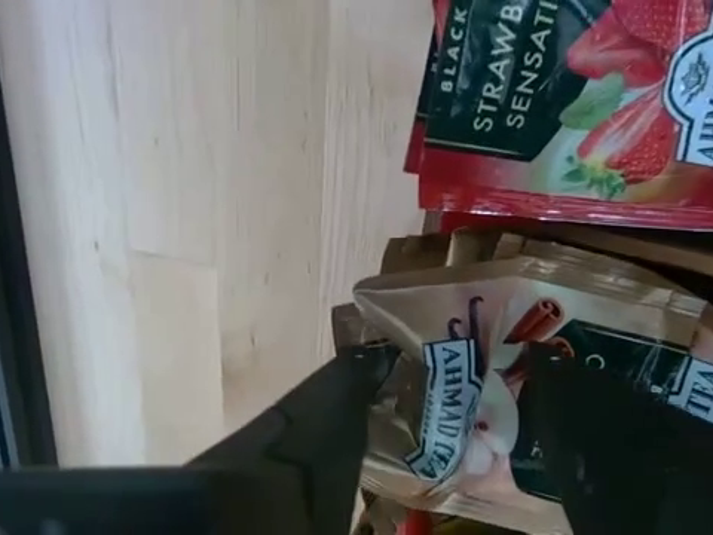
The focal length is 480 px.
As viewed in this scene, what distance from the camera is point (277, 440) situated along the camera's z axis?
0.211 ft

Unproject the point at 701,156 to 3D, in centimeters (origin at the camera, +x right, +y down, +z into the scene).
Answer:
(7.0, -2.3, 9.1)

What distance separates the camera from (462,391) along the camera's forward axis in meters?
0.098

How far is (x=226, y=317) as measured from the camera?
0.700ft

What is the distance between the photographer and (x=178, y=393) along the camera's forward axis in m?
0.237

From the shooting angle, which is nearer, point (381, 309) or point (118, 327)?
point (381, 309)

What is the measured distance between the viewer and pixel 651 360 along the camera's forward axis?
0.091m

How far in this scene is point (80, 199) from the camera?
0.742ft

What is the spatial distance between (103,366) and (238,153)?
13.7 centimetres

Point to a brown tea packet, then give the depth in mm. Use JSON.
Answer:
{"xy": [493, 404], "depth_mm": 98}

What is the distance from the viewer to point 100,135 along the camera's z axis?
0.697 feet

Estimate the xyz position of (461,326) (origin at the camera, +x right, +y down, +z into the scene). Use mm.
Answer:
(22, 12, 97)

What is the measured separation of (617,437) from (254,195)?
15.7cm

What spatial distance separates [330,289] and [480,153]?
11.1cm

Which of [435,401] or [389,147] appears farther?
[389,147]

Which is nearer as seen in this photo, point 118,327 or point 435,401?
point 435,401

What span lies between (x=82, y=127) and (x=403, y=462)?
19.7 centimetres

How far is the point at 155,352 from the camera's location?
23.5 centimetres
